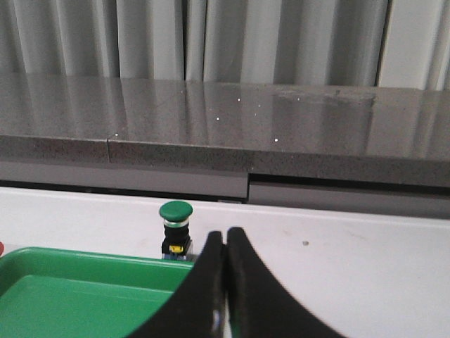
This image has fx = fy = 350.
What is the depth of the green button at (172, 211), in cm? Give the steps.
Real size: about 3.6 cm
Endpoints: (159, 211), (192, 211)
Size in pixels = 192 - 159 = 33 px
Distance = focal length * real size / size in pixels = 350 * 3.6 / 33 = 38.2 cm
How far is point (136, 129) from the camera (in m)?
0.613
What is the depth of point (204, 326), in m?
0.063
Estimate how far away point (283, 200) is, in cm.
56.4
